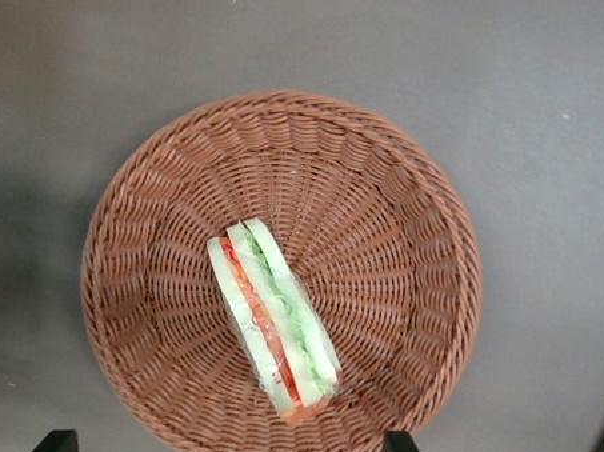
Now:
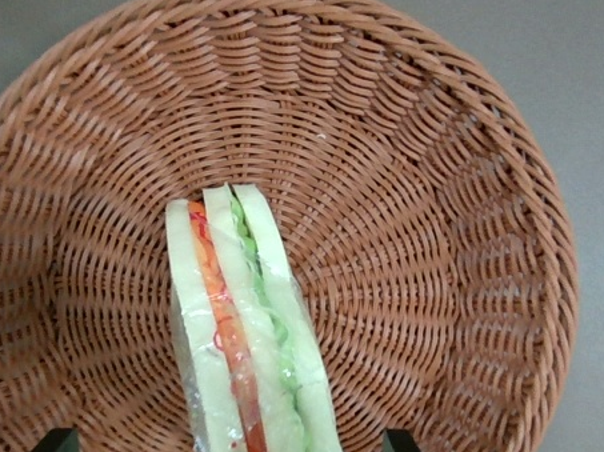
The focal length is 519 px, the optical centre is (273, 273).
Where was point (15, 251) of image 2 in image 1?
[125, 292]
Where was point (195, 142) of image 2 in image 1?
[215, 196]
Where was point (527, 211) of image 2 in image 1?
[429, 195]
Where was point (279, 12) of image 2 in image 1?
[244, 114]
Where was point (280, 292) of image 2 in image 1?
[285, 283]
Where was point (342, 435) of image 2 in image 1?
[355, 360]
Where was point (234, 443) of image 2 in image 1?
[273, 373]
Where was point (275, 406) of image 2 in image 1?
[291, 349]
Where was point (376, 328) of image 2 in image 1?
[359, 287]
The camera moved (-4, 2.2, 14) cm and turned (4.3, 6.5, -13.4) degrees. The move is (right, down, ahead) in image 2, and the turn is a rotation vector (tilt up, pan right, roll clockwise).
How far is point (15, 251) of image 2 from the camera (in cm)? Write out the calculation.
In image 1: (125, 292)
Lens distortion: small
Without the rotation = (125, 292) rotated by (-4.3, -6.5, 13.4) degrees = (54, 289)
Shift in x = 54 - 15 = 39 px
Pixels from centre = 54 - 273 = -219 px
Depth = (focal length × move right - pixels from centre × move ahead) / shift = (519 × (-4) - (-219) × 14) / 39 = (-2076 - (-3066)) / 39 = 990 / 39 = 25.4 cm
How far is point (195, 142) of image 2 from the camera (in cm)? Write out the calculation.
In image 1: (215, 196)
Lens distortion: small
Without the rotation = (215, 196) rotated by (-4.3, -6.5, 13.4) degrees = (171, 216)
Shift in y = 216 - 142 = 74 px
Pixels from centre = 216 - 273 = -57 px
Depth = (focal length × move down - pixels from centre × move ahead) / shift = (519 × 2.2 - (-57) × 14) / 74 = (1141.8 - (-798)) / 74 = 1939.8 / 74 = 26.2 cm
